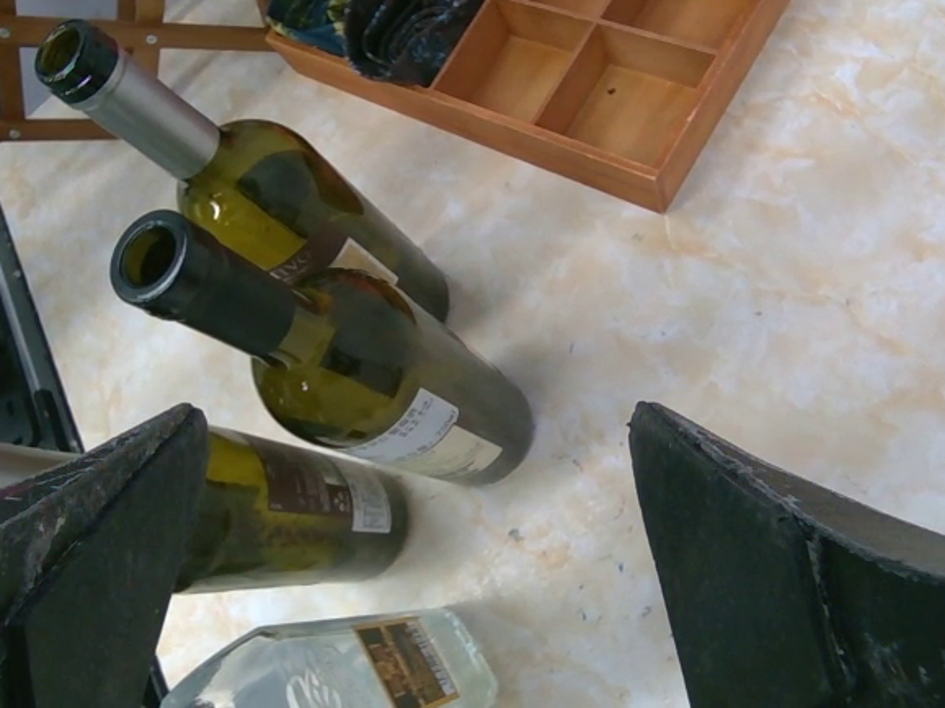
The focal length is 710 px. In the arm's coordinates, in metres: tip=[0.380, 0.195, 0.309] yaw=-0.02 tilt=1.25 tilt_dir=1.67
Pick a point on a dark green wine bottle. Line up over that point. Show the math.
Dark green wine bottle: pixel (372, 382)
Spot straight below the gripper: (604, 527)
Offset right in the image ≈ -0.058 m
Offset up in the image ≈ 0.040 m
Image right, in the arm's axes = (cos(yaw), sin(yaw)) = (cos(-0.02), sin(-0.02)) = (1.000, -0.020)
Image up, in the arm's axes = (-sin(yaw), cos(yaw)) = (0.020, 1.000)
Move = offset right · image right + offset up · image up = -0.058 · (1.000, -0.020) + 0.040 · (0.020, 1.000) = (-0.057, 0.041) m
Target = tip + move = (0.380, 0.195) + (-0.057, 0.041) = (0.323, 0.236) m
Distance to move = √((-0.057)² + 0.041²) = 0.070 m
Lined up to begin with (within 0.02 m)? 0.070 ≥ 0.02, so no
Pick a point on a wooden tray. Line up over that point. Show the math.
Wooden tray: pixel (603, 56)
Spot straight below the gripper: (604, 527)
Offset right in the image ≈ 0.029 m
Offset up in the image ≈ 0.304 m
Image right, in the arm's axes = (cos(yaw), sin(yaw)) = (cos(-0.02), sin(-0.02)) = (1.000, -0.020)
Image up, in the arm's axes = (-sin(yaw), cos(yaw)) = (0.020, 1.000)
Move = offset right · image right + offset up · image up = 0.029 · (1.000, -0.020) + 0.304 · (0.020, 1.000) = (0.035, 0.303) m
Target = tip + move = (0.380, 0.195) + (0.035, 0.303) = (0.415, 0.498) m
Distance to move = √(0.035² + 0.303²) = 0.305 m
Lined up to begin with (within 0.02 m)? 0.305 ≥ 0.02, so no
